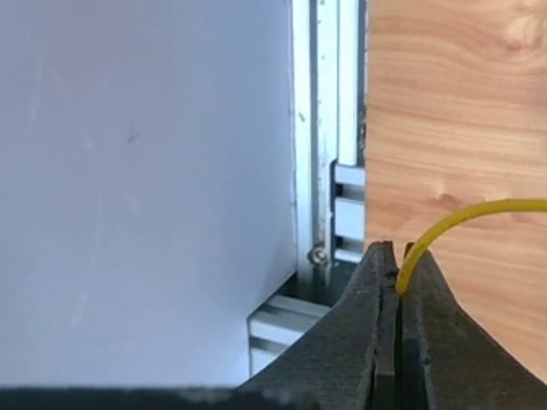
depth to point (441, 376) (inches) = 3
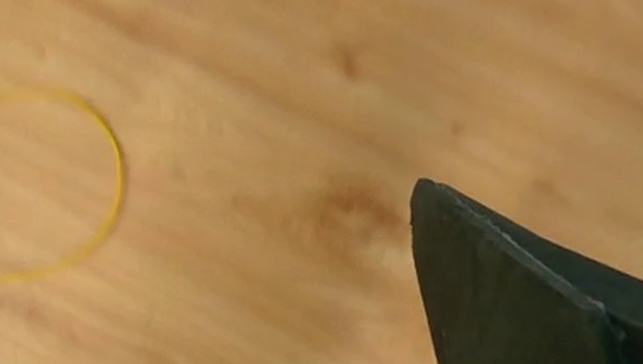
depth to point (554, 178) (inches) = 14
